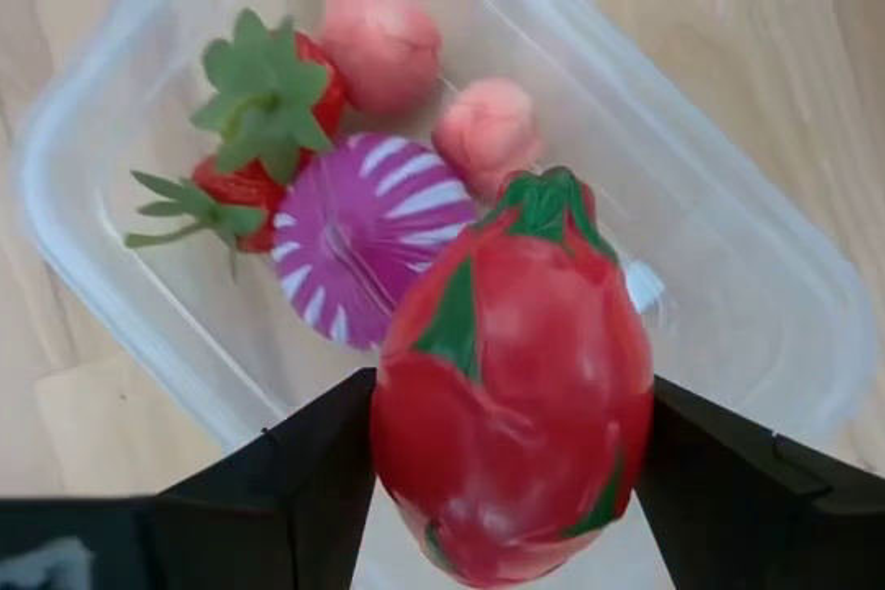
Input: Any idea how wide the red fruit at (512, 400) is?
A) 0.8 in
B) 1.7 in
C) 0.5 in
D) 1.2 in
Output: B) 1.7 in
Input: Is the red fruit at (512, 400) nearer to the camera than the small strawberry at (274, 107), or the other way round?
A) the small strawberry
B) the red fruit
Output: B) the red fruit
